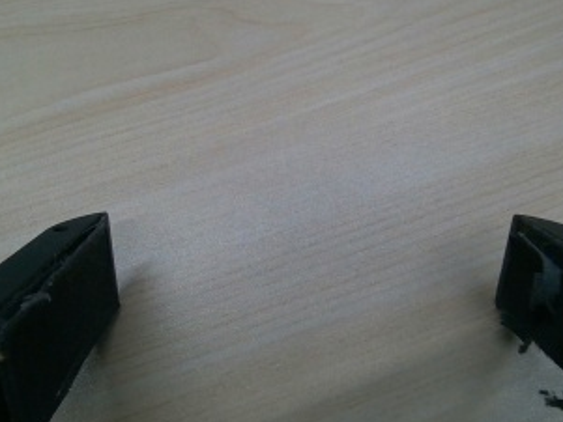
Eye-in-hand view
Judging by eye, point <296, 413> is 9 centimeters from the camera.
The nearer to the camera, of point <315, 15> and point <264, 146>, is point <264, 146>.
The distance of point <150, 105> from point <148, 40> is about 3 centimeters.
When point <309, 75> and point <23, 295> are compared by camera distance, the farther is point <309, 75>.
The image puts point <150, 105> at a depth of 13 centimeters.
